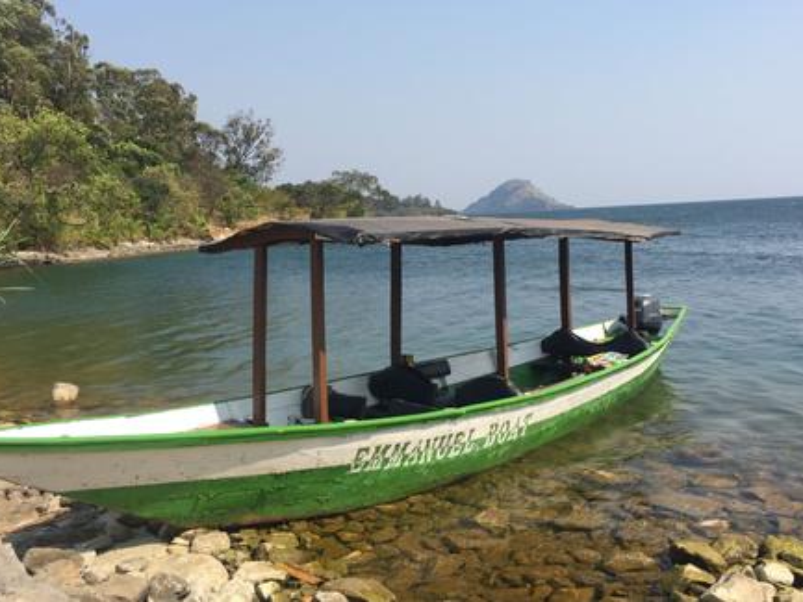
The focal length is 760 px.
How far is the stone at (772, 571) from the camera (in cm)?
690.2
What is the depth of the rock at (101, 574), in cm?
662.1
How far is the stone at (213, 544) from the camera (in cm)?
747.7
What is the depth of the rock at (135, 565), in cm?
690.6
